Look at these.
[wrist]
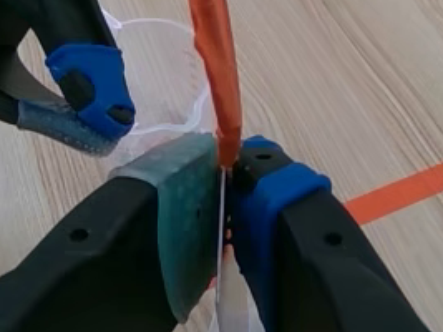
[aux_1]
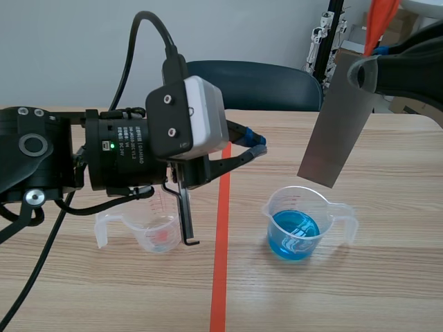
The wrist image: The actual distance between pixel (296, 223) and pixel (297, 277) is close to 9 millimetres.
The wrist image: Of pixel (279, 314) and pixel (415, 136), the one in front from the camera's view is pixel (279, 314).
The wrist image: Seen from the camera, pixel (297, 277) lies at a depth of 90 millimetres.
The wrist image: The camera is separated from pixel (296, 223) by 95 millimetres.
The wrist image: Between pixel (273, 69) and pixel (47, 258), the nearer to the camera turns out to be pixel (47, 258).
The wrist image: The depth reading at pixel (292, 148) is 465 millimetres.
